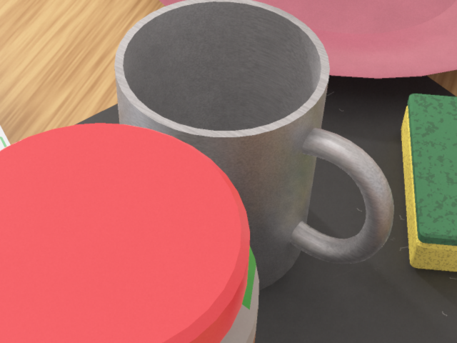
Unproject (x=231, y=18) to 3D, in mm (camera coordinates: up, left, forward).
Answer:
(60, -1, 334)

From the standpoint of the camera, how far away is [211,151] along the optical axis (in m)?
0.28

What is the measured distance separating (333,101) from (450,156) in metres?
0.08

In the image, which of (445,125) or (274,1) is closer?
(445,125)

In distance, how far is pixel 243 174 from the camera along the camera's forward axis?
0.29 m

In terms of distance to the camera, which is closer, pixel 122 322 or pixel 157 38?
pixel 122 322

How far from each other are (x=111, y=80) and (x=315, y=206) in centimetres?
13.1

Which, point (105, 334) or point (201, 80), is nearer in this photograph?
point (105, 334)

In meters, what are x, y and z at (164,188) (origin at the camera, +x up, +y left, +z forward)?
(-0.004, 0.014, 0.189)

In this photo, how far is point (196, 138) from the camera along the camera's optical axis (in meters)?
0.28

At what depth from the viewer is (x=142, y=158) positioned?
0.20 m

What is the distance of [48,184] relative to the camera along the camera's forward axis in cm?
18.9

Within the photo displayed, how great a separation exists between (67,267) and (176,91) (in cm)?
19.0

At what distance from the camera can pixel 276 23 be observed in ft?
1.07

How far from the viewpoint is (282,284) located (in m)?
0.35

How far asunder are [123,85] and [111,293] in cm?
13.6

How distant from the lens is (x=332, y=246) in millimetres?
331
